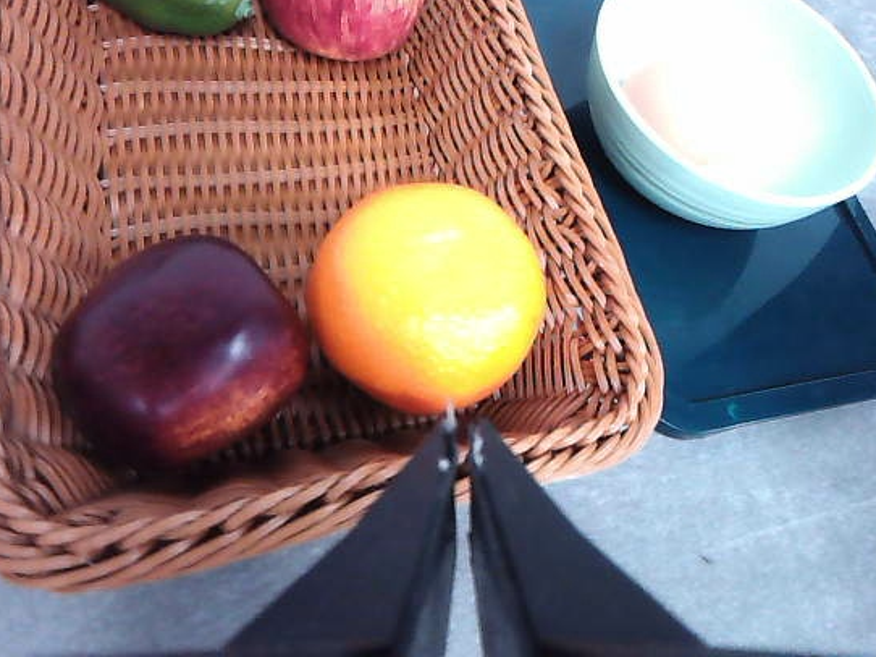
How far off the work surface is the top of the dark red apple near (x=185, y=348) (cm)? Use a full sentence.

The top of the dark red apple near (x=185, y=348) is 7.1 centimeters above the work surface.

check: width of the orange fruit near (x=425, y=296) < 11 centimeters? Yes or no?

Yes.

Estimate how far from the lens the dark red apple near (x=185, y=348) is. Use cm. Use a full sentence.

Seen from the camera, the dark red apple near (x=185, y=348) lies at a depth of 19.1 centimeters.

